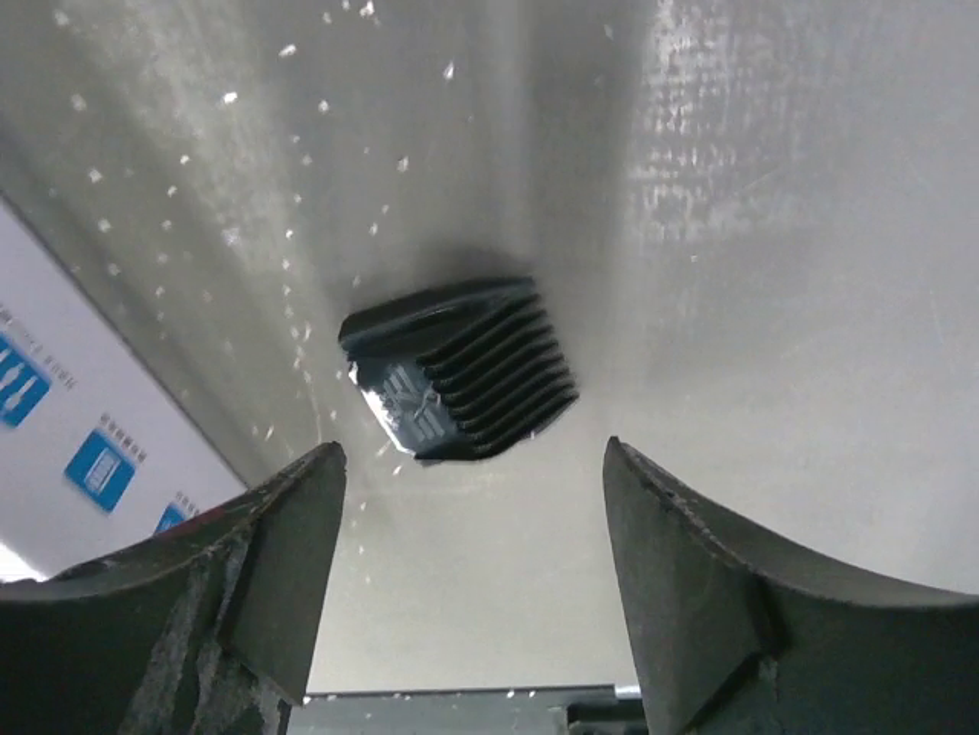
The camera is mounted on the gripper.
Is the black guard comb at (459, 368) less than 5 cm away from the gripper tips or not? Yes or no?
Yes.
